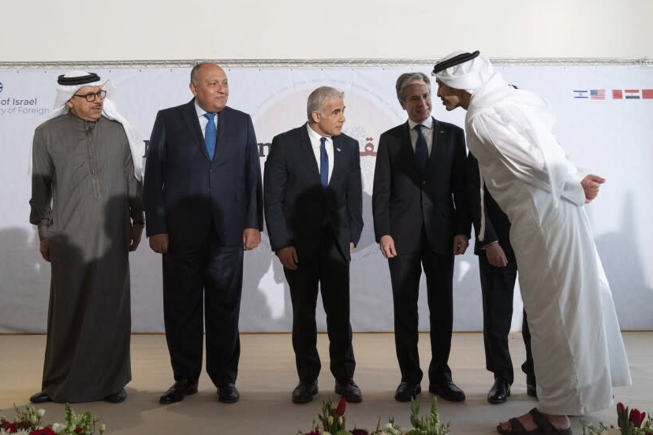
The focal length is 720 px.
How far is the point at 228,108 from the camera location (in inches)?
159

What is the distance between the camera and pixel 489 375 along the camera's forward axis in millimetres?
4376

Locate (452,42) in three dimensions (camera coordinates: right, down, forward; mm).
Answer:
(1147, -1600, 6558)

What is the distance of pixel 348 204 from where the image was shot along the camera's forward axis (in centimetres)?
390

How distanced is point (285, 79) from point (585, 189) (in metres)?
3.85

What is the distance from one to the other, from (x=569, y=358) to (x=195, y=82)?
2.35 m

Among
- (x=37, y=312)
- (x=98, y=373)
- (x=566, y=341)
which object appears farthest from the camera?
(x=37, y=312)

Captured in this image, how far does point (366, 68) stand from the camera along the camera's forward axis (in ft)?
21.0

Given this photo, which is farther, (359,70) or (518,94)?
(359,70)

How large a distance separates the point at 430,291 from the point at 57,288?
1995 mm

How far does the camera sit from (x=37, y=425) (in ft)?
6.81

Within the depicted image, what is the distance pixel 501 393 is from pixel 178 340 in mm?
1718

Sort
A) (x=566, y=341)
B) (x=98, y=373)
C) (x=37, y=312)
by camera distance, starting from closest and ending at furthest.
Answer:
(x=566, y=341), (x=98, y=373), (x=37, y=312)

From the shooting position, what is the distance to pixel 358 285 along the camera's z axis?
6.24 meters

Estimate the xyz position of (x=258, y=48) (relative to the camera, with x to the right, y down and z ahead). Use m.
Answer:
(-0.62, -1.55, 6.58)

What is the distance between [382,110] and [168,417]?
3678 mm

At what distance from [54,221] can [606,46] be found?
5085mm

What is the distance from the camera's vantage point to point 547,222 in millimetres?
2957

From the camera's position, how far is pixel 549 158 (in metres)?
2.92

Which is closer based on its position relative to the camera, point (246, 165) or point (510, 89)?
point (510, 89)

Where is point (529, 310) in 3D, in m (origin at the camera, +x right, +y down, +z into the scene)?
(0.87, 0.40, 3.06)

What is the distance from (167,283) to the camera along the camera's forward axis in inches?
151

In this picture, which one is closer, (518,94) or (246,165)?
(518,94)
